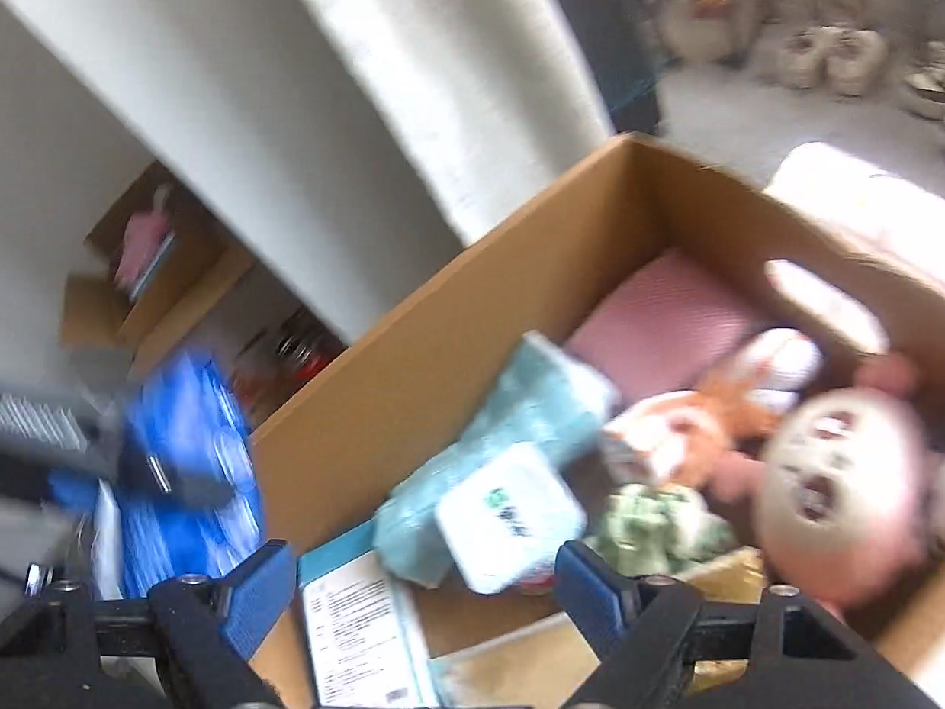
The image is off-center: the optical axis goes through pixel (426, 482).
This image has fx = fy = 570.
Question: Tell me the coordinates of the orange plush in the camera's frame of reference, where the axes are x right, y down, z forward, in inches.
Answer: [5.9, -0.1, 10.6]

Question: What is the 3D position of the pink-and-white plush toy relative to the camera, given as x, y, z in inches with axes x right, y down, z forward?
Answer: [6.9, 0.8, 7.7]

